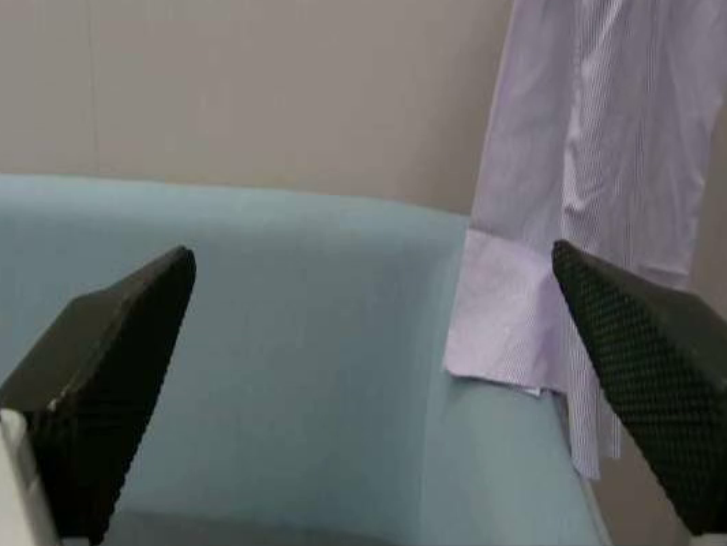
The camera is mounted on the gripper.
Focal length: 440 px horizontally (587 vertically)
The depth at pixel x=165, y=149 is 69 cm.
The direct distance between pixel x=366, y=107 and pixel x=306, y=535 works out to 51 cm.
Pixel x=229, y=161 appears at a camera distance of 70 cm.
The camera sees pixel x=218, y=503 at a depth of 66 cm.
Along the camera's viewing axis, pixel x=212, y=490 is 67 cm out.
